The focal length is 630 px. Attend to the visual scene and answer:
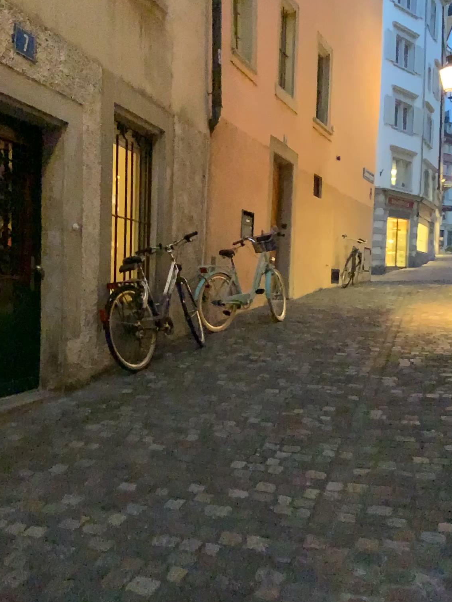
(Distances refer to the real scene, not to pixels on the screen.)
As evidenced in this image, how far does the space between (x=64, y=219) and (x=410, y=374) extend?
9.11 ft

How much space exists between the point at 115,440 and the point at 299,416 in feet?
3.71

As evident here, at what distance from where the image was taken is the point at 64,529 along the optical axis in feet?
8.14

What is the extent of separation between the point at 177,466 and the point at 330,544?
3.20 feet

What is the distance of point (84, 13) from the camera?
4606 mm

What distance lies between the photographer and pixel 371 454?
325cm

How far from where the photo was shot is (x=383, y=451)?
10.8 ft

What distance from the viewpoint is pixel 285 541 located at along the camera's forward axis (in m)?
2.41

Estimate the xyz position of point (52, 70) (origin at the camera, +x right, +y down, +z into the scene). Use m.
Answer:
(-1.16, -1.54, 4.21)

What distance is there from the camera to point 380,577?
215cm

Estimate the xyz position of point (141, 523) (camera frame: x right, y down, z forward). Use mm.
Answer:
(-340, 899, 2538)

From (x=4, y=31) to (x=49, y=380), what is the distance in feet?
7.54

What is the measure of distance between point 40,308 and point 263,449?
6.61 ft

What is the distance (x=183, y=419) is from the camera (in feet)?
12.6

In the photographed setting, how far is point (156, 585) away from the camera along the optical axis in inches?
82.8

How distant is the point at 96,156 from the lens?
15.6ft

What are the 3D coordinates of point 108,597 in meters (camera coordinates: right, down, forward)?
(-0.38, 0.97, 2.04)
